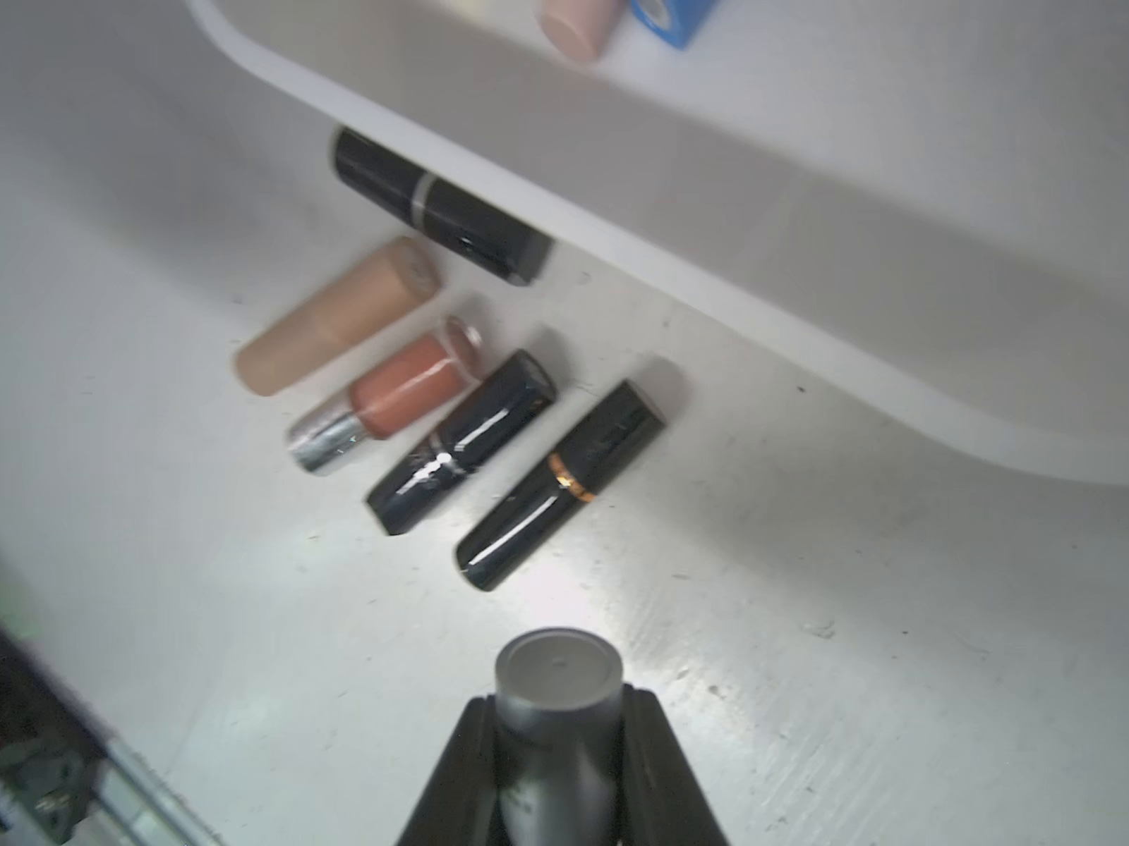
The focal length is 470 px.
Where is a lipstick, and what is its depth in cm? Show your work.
Location: (620, 424)
Edges: (468, 578), (647, 399)
Apparent size = sqrt((647 - 468)**2 + (578 - 399)**2) = 253 px
Actual size ~ 7.8 cm
Depth = focal length * actual size / apparent size = 470 * 7.8 / 253 = 14.5 cm
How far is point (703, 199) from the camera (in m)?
0.134
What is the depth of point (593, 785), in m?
0.075
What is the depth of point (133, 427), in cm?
22.2
